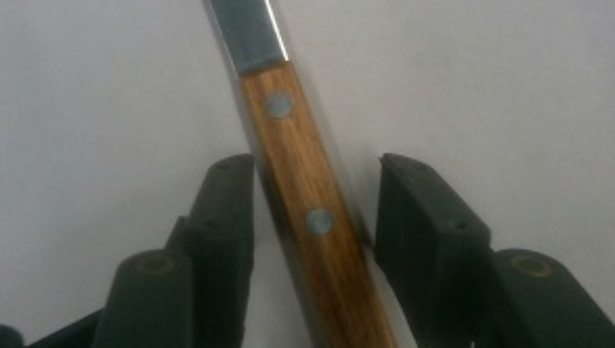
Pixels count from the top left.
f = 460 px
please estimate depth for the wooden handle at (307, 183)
10.1 cm
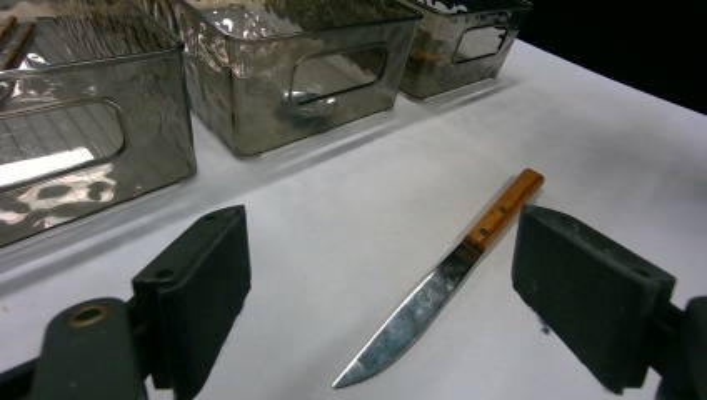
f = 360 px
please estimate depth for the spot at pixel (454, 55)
31.8 cm
